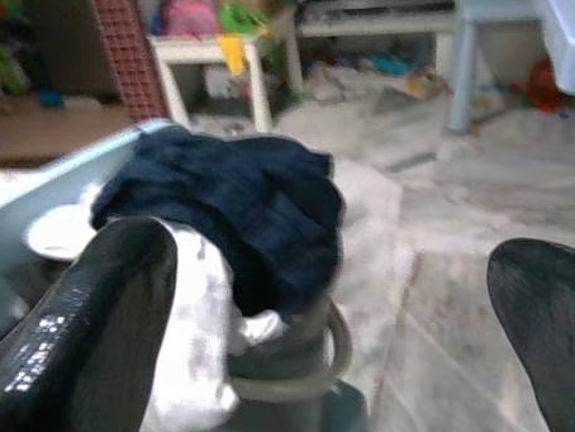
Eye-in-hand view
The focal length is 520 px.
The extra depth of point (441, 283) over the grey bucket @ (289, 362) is 874 mm.
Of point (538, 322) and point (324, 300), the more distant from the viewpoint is point (324, 300).
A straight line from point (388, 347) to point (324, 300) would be 764 mm long.
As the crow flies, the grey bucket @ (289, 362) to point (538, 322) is 414 mm.
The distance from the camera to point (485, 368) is 1112 mm.
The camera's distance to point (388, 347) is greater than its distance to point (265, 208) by 717 mm.
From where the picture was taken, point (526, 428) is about 984 mm away.
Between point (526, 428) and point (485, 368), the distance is 156 mm.
